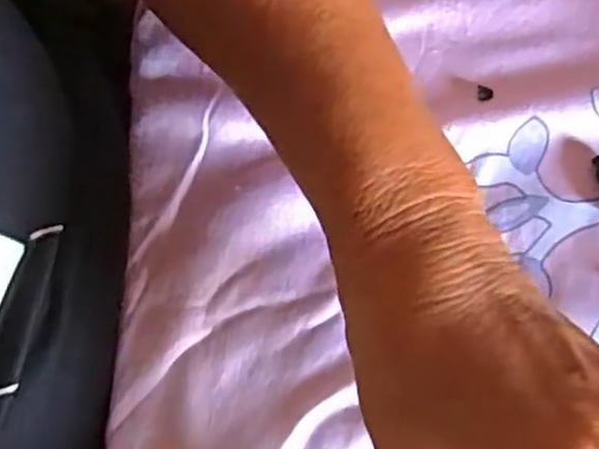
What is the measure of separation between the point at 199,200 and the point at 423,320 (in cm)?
14.5

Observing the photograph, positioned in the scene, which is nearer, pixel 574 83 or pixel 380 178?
pixel 380 178

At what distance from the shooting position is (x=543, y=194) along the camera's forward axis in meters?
0.303

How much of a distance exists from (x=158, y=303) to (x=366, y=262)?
0.411 ft

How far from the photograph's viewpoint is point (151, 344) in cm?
30.4

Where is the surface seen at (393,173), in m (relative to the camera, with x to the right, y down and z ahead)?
(0.027, -0.015, 0.215)

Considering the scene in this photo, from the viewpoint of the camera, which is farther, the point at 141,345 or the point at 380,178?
the point at 141,345

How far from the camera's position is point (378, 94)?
0.740ft

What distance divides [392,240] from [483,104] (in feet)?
0.418

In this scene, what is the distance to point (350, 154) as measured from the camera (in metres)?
0.217

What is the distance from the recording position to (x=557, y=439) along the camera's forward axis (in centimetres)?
17.3

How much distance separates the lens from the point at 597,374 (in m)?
0.186

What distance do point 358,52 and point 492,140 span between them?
9.8 cm

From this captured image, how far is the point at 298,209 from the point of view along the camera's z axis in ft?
1.023

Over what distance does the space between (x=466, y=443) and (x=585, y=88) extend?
0.183m

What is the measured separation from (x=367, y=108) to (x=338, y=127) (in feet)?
0.035

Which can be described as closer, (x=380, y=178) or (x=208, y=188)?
(x=380, y=178)

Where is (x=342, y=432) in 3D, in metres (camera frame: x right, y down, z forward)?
(0.017, 0.082, 0.288)

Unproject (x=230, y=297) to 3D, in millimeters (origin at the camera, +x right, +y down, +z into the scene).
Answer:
(-28, 30, 306)

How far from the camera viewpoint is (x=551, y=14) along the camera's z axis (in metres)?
0.319

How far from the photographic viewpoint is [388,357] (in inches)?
7.84
